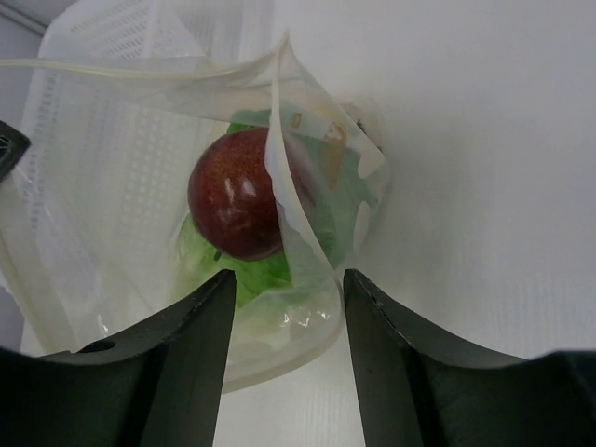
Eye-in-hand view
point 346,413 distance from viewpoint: 280 mm
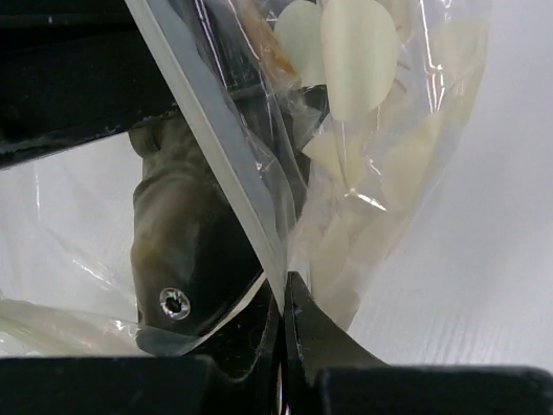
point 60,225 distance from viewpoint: 267 mm
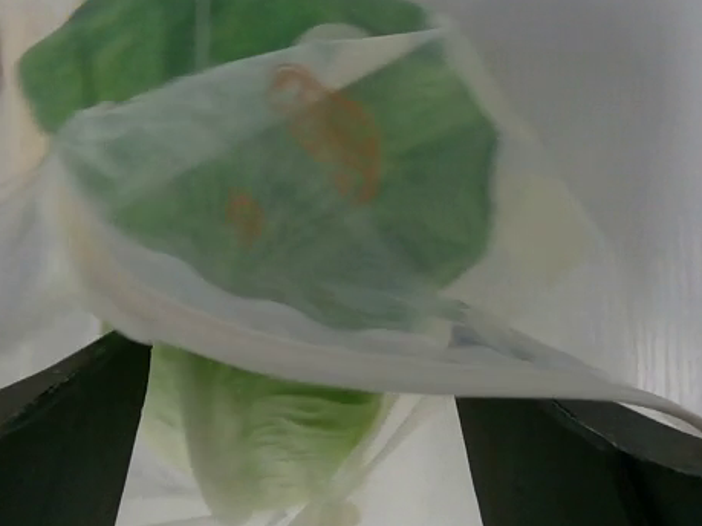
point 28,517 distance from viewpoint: 84 mm
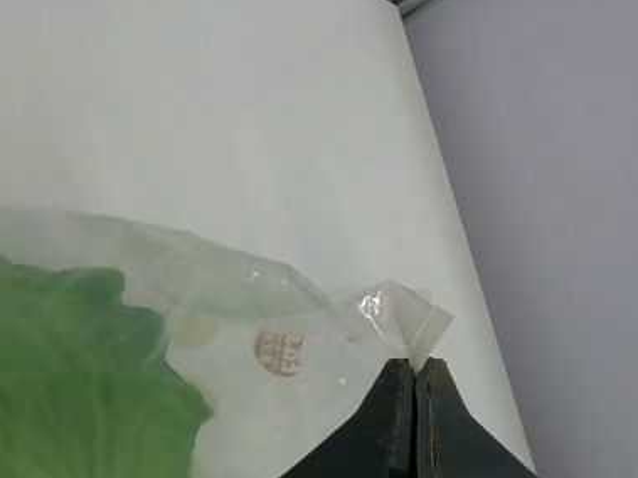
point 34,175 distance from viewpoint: 369 mm
